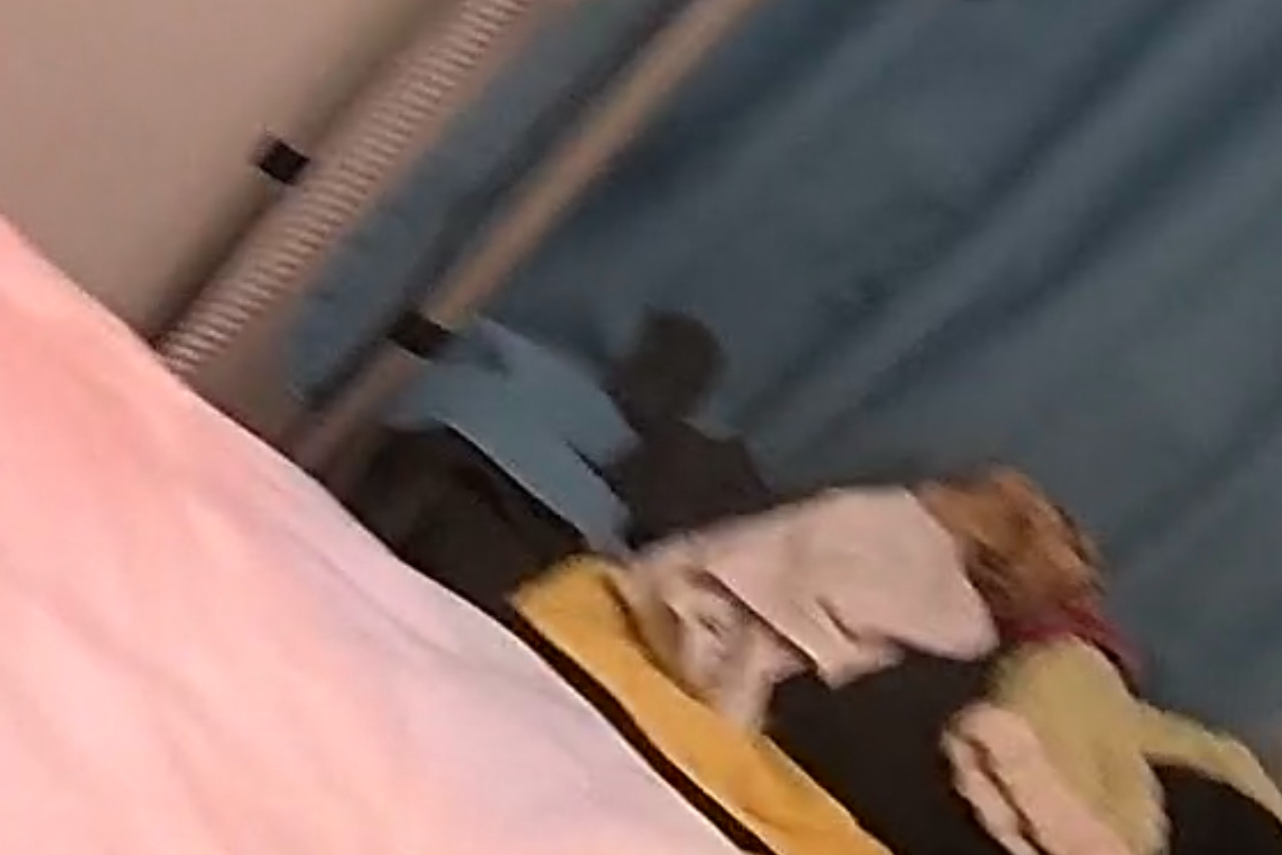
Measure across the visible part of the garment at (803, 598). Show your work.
Real size ≈ 13.0 cm
Opposite edges: (777, 511), (830, 682)
Size in pixels = √((830 − 777)² + (682 − 511)²) = 179 px
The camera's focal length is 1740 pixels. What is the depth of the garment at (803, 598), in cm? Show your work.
Depth = focal length × real size / size in pixels = 1740 × 13.0 / 179 = 126.4 cm
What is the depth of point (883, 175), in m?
1.50
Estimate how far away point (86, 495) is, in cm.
41.5
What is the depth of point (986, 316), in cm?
152.9
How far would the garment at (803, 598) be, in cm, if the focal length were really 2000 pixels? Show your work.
Depth = focal length × real size / size in pixels = 2000 × 13.0 / 179 = 145.3 cm
